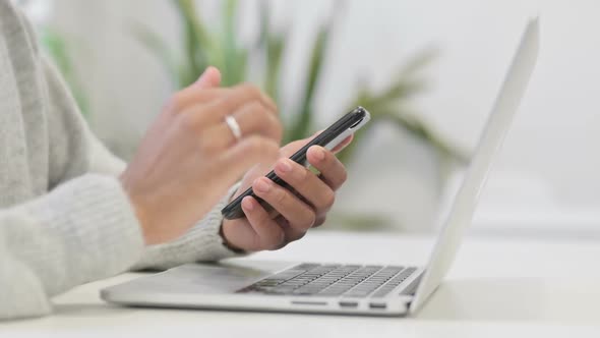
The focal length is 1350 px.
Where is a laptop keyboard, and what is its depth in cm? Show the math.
Position in the image: (334, 280)
Edge pixels: (240, 290), (415, 270)
Span in the image = sqrt((415 - 240)**2 + (290 - 270)**2) = 176 px
True span ~ 13.9 cm
Depth = focal length * true span / span in the image = 1350 * 13.9 / 176 = 106.6 cm
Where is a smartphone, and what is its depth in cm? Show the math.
Position in the image: (300, 156)
Edge pixels: (225, 217), (366, 110)
Span in the image = sqrt((366 - 225)**2 + (217 - 110)**2) = 177 px
True span ~ 14.0 cm
Depth = focal length * true span / span in the image = 1350 * 14.0 / 177 = 106.8 cm
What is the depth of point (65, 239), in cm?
94.4
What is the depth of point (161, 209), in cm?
102.6
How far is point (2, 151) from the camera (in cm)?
122.1
